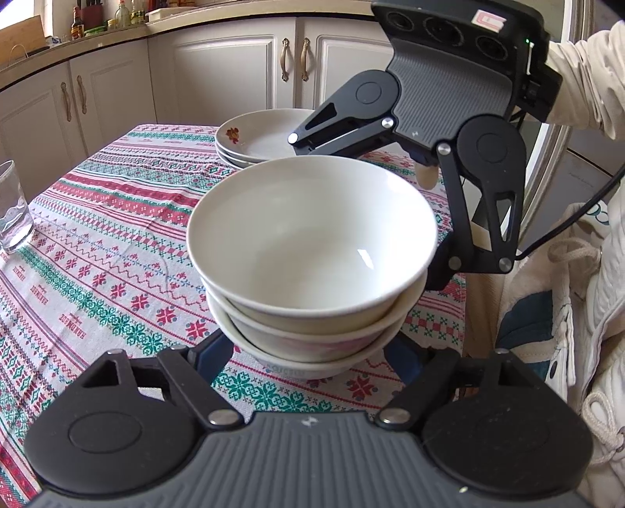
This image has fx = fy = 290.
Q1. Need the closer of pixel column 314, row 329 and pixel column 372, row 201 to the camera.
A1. Pixel column 314, row 329

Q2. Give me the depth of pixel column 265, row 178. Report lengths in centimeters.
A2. Around 15.3 centimetres

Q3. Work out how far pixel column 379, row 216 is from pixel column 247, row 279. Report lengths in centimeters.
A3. Around 7.5 centimetres

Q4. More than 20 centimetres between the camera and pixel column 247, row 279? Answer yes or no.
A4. No

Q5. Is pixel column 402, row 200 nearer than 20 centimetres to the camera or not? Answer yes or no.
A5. Yes

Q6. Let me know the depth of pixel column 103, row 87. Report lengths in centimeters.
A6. Around 68.7 centimetres

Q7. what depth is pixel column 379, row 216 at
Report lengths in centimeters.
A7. Around 15.0 centimetres

